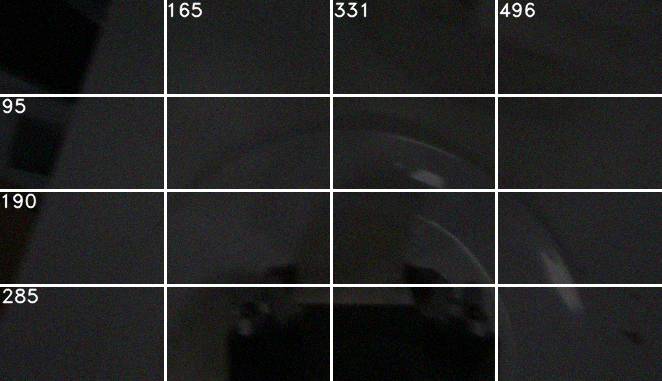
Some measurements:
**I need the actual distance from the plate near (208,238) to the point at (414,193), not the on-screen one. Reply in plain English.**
14.9 centimeters

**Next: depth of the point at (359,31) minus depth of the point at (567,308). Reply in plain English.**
Estimated 3.9 centimeters.

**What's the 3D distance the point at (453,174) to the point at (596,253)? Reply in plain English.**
I'd say 13.4 centimeters.

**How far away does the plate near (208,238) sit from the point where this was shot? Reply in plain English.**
It's roughly 23.4 centimeters from the lens.

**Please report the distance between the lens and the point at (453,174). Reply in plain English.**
About 24.2 centimeters.

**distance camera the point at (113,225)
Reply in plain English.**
The depth is 24.6 centimeters.

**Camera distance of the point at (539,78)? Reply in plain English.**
That's 27.5 centimeters.

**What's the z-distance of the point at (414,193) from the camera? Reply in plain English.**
It's 24.7 centimeters away.

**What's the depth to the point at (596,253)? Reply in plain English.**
Estimated at 26.1 centimeters.

